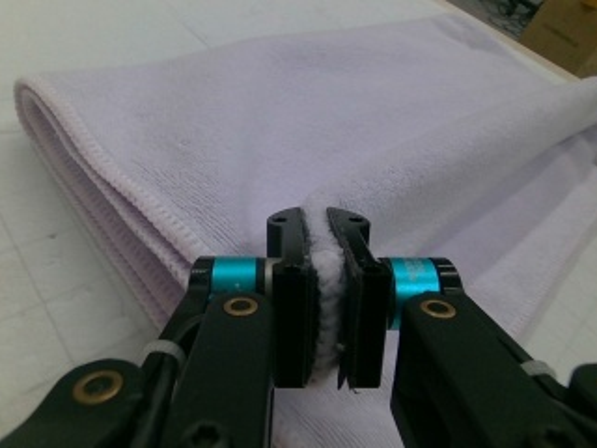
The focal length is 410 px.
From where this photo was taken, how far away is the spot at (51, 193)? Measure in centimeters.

14.5 centimeters.

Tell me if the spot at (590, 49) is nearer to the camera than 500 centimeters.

Yep.

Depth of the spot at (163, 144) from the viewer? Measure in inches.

6.3 inches.

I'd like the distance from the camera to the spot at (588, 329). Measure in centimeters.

18.3 centimeters.

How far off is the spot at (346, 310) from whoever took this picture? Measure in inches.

3.3 inches.

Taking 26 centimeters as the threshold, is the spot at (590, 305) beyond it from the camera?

Nope.

